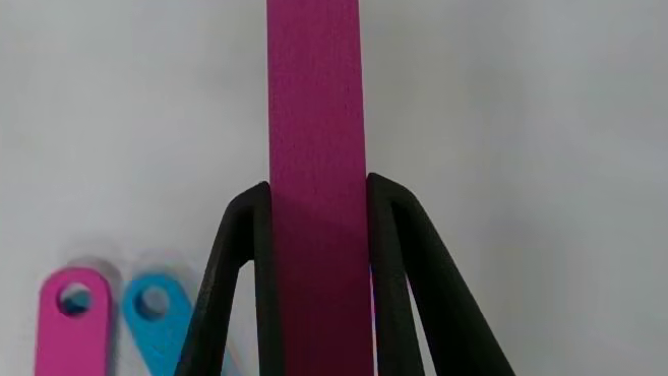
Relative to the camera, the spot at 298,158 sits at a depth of 12.6 centimeters.
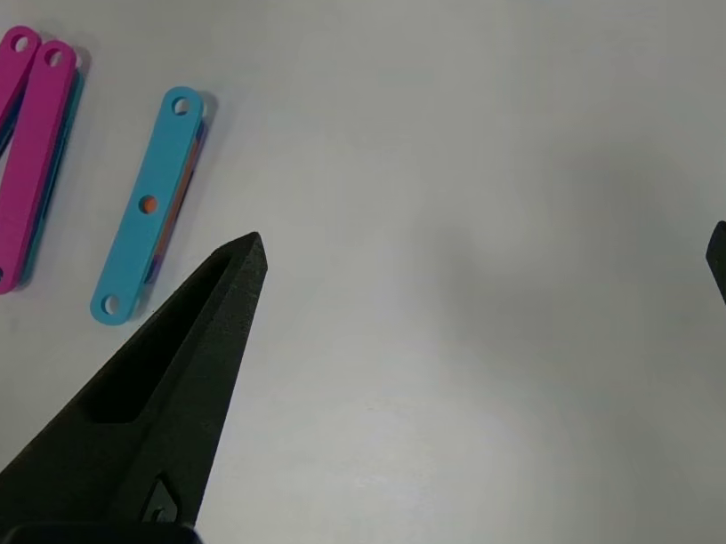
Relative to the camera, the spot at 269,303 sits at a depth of 28.2 centimeters.
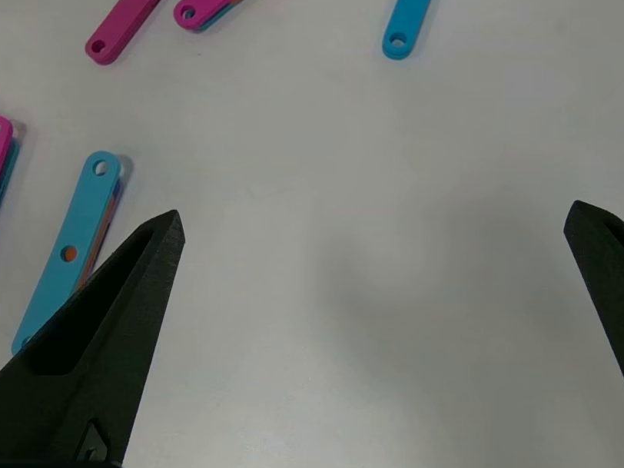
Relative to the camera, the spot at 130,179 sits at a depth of 29.3 centimeters.
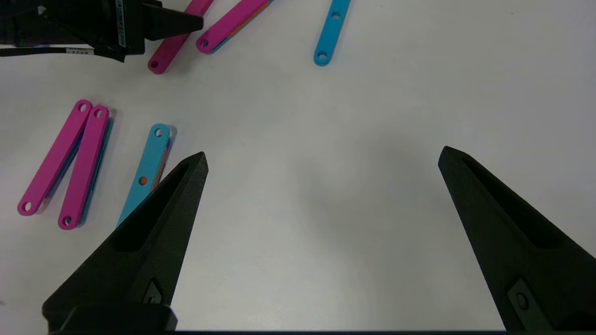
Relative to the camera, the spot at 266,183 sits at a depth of 29.1 centimeters.
